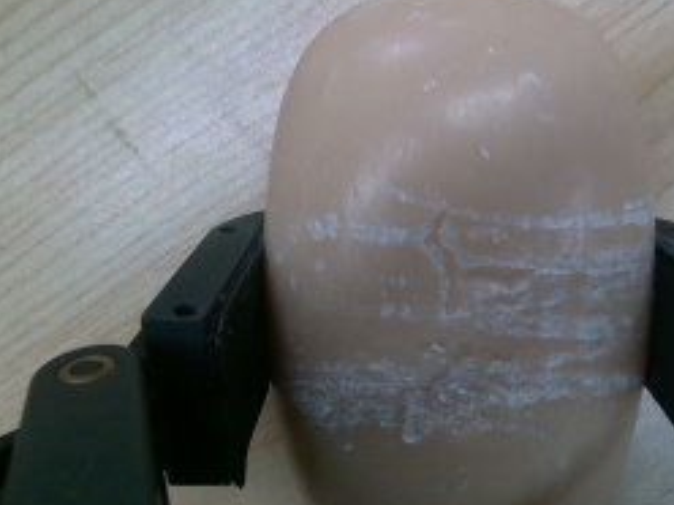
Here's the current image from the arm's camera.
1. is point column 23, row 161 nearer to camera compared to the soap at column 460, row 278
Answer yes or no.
No
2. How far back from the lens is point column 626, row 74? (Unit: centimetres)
Around 9.3 centimetres
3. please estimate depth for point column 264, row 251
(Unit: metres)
Around 0.088 metres
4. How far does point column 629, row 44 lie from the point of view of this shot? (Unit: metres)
Around 0.093 metres
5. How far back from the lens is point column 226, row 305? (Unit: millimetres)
Around 76 millimetres
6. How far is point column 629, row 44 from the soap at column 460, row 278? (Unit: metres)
Around 0.053 metres
